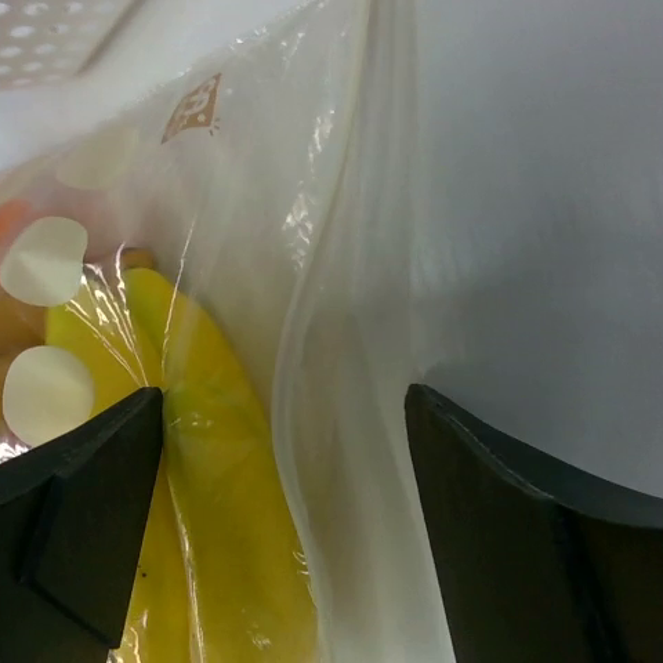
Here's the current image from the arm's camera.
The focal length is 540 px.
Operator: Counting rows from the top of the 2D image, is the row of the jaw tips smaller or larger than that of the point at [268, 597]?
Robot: Smaller.
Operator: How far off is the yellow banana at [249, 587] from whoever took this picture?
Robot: 13.1 cm.
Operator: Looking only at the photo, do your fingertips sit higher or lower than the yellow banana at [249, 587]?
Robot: Higher.
